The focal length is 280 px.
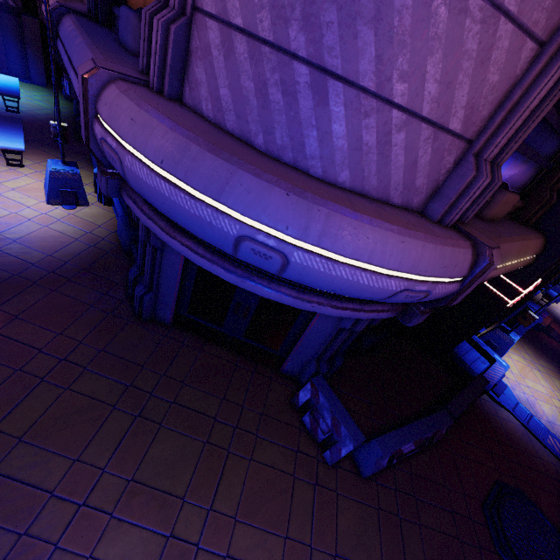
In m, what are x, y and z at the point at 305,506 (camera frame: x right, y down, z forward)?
(0.46, 4.01, 4.96)

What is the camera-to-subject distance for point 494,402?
889 centimetres

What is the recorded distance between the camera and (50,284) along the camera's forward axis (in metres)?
6.36

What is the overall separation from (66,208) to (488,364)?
14869mm

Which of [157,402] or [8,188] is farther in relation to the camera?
[8,188]

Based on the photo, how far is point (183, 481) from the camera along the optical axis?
4.60m

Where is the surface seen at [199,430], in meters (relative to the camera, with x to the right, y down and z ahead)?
(-1.50, 2.83, 5.24)

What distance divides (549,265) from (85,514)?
10.7 meters

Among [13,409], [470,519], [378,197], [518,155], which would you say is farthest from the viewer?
[470,519]

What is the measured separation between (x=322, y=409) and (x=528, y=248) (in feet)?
18.4

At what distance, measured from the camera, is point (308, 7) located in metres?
2.68

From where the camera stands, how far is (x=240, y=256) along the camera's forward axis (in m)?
3.45

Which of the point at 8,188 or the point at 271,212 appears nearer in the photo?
the point at 271,212

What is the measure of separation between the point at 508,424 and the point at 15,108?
2169cm

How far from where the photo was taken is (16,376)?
15.9 ft

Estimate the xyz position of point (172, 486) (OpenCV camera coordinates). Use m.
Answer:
(-1.72, 3.33, 4.50)

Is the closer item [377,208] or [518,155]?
[377,208]

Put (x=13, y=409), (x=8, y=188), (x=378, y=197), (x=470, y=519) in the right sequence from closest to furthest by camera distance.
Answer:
(x=378, y=197) → (x=13, y=409) → (x=470, y=519) → (x=8, y=188)

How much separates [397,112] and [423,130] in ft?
1.38

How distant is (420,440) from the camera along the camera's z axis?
6.13 metres

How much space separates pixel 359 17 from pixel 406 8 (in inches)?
16.3

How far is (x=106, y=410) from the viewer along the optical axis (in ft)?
16.2

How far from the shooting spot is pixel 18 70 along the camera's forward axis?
13.9 meters
